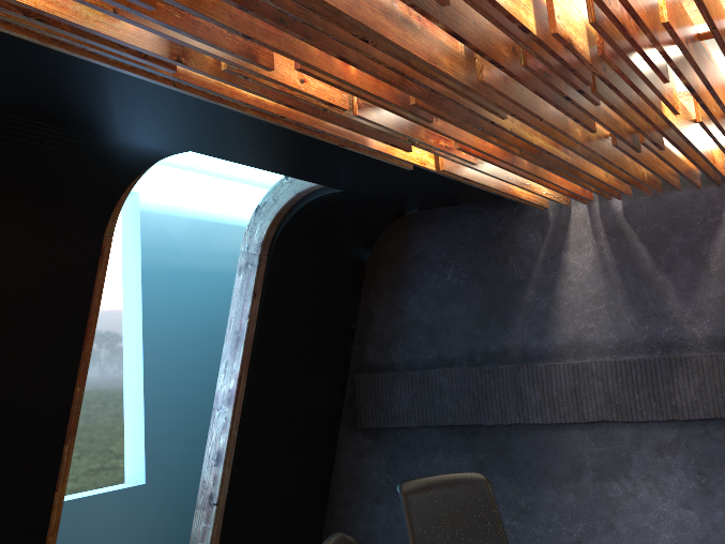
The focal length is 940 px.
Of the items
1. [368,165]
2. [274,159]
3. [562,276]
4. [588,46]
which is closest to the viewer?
[588,46]

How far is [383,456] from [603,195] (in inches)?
114

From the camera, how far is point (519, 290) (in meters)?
7.65

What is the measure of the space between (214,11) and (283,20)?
0.76ft

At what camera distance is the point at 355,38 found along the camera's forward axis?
324 cm

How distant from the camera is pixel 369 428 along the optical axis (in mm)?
8208

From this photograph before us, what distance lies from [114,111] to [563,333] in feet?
14.4

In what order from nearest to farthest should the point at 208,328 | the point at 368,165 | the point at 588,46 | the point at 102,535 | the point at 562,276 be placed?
the point at 588,46
the point at 368,165
the point at 102,535
the point at 562,276
the point at 208,328

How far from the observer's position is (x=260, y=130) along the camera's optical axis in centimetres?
475

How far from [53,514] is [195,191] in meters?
3.42

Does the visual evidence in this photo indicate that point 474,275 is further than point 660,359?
Yes

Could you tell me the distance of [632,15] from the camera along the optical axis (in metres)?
3.11

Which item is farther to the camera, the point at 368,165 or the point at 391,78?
the point at 368,165

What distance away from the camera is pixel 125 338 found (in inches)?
295

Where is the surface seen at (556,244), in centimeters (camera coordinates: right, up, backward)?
(153, 22, -753)

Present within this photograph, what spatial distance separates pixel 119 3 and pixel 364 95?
1428 millimetres

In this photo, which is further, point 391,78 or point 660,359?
point 660,359

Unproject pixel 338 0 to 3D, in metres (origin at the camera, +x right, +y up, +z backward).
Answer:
(-0.07, 0.84, -2.83)

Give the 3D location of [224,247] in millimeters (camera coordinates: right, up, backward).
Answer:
(-1249, 219, -8500)

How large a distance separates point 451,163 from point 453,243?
7.65 ft

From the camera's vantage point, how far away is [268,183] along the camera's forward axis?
29.4ft

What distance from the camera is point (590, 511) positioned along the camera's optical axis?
7.34 m

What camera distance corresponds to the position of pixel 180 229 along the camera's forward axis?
7.95m
